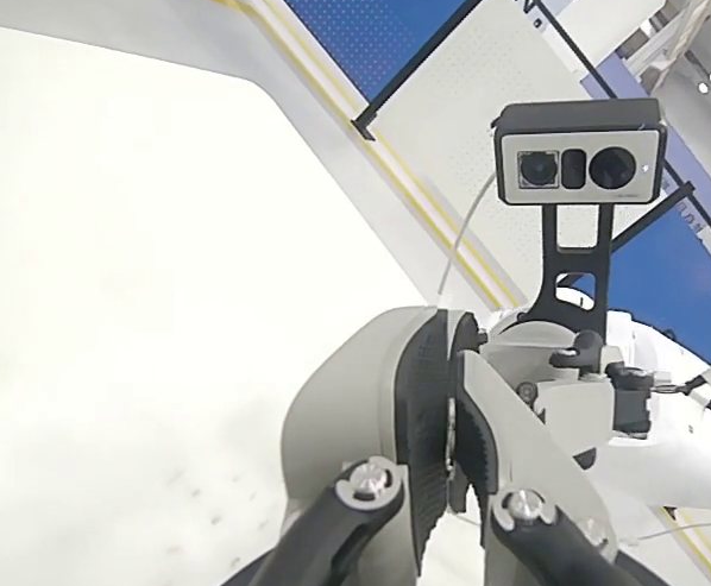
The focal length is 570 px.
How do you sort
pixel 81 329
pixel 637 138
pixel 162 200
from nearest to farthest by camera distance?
pixel 637 138
pixel 81 329
pixel 162 200

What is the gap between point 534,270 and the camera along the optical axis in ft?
10.357

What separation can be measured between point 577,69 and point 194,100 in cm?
279.6

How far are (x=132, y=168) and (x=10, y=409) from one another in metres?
0.225

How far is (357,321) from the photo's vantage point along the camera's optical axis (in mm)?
552

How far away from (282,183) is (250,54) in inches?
97.52

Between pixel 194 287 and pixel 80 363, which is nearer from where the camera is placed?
pixel 80 363

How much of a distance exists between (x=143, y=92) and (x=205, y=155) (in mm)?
67

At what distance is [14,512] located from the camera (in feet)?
0.809

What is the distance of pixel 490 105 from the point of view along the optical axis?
3.014m

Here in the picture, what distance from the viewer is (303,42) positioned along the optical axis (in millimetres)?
3375

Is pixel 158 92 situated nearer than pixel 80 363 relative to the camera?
No

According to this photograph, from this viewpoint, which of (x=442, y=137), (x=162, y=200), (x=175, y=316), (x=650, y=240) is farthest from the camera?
(x=442, y=137)

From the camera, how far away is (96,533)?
263 mm

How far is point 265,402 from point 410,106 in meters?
3.056

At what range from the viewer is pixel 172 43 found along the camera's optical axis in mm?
2311

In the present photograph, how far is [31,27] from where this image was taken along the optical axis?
1.743 metres

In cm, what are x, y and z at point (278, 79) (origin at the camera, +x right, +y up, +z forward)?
(-35.3, 100.9, 291.6)

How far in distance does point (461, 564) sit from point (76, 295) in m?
0.334

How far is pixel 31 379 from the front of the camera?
0.291 m

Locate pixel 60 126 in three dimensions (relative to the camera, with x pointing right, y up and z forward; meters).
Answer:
(-0.194, 0.109, 0.421)

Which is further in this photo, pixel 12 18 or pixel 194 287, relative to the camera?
pixel 12 18

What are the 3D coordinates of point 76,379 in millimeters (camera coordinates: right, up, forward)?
(-140, -45, 307)
